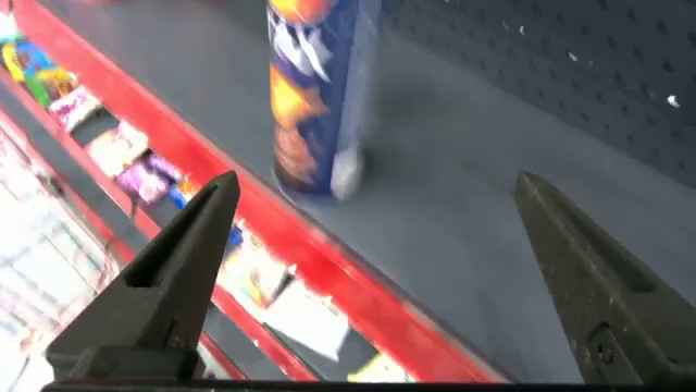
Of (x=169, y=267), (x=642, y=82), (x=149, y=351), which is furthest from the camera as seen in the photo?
(x=642, y=82)

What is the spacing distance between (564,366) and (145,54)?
432 mm

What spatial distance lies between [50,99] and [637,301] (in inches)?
43.97

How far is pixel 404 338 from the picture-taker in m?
0.231

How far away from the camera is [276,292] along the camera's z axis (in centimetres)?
64.0

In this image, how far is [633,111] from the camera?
350mm

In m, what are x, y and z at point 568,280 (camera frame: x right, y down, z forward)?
(0.058, 0.022, 0.094)

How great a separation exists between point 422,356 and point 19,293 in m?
1.351

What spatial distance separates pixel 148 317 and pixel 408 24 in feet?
1.560

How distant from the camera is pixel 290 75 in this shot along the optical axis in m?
0.165

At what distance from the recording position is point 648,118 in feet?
1.132

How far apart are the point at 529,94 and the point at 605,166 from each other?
0.360 feet

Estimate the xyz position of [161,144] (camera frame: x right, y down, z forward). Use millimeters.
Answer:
(-166, -48, 318)

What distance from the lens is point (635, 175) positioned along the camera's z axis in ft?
1.160

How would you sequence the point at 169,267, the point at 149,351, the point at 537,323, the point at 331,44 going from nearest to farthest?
the point at 149,351 < the point at 169,267 < the point at 331,44 < the point at 537,323

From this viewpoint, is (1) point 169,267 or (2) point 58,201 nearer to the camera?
(1) point 169,267

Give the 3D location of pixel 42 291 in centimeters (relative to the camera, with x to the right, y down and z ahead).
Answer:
(-92.6, 28.1, 108.6)

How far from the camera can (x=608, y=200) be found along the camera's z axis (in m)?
0.325

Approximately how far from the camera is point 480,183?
0.311 meters

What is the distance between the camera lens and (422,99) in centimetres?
37.8

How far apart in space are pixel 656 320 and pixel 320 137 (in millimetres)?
156

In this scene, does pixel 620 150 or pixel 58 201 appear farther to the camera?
pixel 58 201

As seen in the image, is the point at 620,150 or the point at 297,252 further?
the point at 620,150
